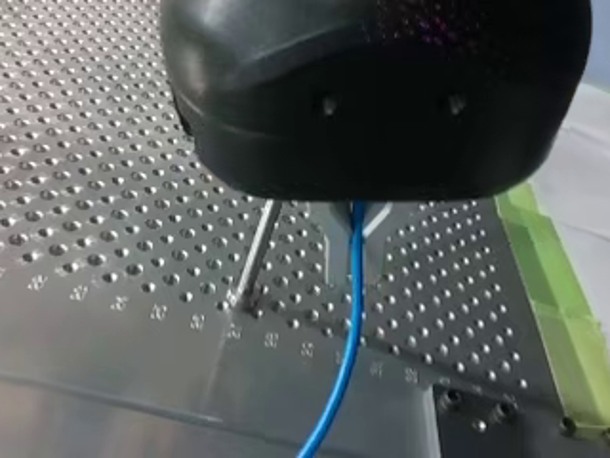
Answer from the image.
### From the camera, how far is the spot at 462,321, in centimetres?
36.2

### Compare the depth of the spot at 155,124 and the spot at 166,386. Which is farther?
spot at 155,124

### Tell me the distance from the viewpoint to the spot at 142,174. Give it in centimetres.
37.5

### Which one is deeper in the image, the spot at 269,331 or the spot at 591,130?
spot at 591,130

